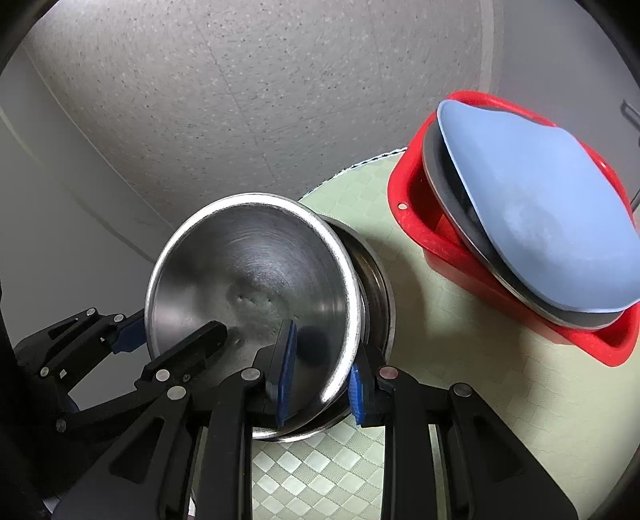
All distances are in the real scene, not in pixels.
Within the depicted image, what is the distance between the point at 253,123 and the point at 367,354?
1029 millimetres

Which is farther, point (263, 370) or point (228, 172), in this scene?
point (228, 172)

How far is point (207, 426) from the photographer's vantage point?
64mm

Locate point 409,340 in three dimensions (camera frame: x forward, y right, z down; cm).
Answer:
(16.3, 6.4, 5.3)

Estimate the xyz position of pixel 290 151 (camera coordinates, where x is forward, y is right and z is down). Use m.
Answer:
(1.028, -0.133, -0.524)

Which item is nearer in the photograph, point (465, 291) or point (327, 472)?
point (327, 472)

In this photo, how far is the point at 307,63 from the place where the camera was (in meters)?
0.670

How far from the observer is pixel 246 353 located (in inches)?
5.39

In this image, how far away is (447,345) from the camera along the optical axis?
154 millimetres

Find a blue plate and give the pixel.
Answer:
[540, 224]

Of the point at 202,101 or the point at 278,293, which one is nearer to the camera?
the point at 278,293

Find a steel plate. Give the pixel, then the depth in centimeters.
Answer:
(444, 200), 11.2 centimeters

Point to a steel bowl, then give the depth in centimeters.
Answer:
[248,288], 14.7 centimeters

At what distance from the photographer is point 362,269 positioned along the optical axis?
0.138 m

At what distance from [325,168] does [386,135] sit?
348 mm

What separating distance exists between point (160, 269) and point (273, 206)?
0.269 feet

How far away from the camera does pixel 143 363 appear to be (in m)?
0.780

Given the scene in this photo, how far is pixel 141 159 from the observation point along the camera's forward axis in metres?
0.821

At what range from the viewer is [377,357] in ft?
0.298

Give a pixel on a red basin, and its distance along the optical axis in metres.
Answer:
(416, 224), 0.120 metres

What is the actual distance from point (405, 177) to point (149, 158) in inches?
45.85

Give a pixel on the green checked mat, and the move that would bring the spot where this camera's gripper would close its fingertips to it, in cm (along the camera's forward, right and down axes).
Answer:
[448, 360], offset (2.0, 9.1, 3.0)
